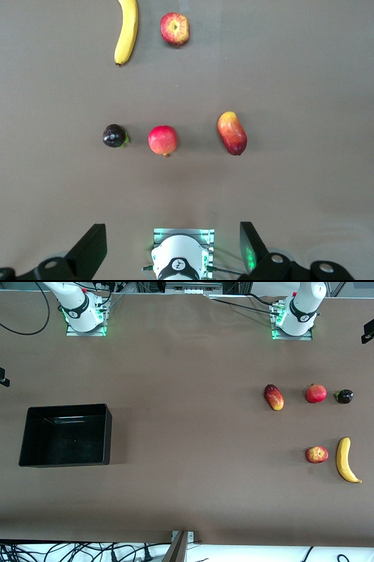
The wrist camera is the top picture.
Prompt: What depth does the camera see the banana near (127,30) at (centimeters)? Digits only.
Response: 53.1

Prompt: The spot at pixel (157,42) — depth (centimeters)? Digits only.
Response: 57.0

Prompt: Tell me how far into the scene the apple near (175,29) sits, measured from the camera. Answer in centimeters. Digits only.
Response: 51.7

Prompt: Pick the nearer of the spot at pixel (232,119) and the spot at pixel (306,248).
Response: spot at pixel (232,119)

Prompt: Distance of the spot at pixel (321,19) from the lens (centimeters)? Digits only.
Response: 55.0

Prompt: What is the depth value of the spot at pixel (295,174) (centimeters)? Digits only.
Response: 66.2

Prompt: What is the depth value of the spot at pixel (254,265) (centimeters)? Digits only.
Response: 11.7

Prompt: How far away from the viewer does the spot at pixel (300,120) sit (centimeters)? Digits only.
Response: 62.0

